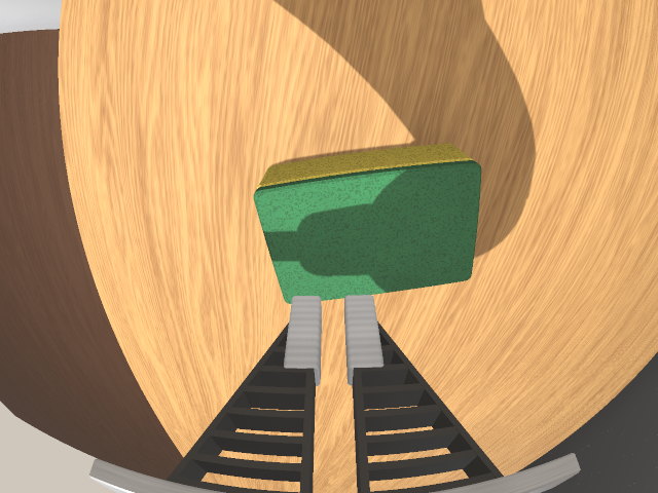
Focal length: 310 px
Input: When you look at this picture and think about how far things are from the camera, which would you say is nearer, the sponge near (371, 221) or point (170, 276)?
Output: sponge near (371, 221)
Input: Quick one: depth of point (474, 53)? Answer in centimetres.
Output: 11.9
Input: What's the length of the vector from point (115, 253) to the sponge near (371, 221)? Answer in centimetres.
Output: 17.2
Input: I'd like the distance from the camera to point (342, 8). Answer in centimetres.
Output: 11.1
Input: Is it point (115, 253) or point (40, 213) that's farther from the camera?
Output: point (40, 213)
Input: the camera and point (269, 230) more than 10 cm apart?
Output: Yep.
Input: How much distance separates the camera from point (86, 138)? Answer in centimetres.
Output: 13.7
